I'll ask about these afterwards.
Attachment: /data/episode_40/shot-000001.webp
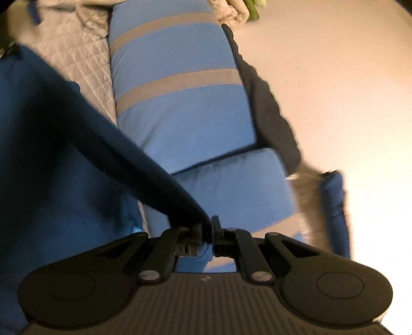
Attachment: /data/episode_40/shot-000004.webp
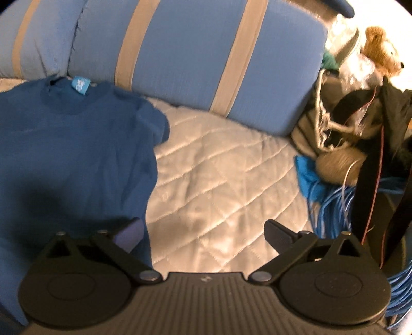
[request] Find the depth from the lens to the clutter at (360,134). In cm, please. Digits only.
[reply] 31.0
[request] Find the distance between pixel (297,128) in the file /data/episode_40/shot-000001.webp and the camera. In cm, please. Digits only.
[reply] 66.3
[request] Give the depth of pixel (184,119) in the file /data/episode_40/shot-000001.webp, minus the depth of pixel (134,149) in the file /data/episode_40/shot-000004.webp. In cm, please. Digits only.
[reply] 18.2
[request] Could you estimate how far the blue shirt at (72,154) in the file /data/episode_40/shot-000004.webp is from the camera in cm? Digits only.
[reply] 18.7
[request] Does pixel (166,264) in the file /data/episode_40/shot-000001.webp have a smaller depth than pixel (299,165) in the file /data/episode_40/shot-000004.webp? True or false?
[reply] true
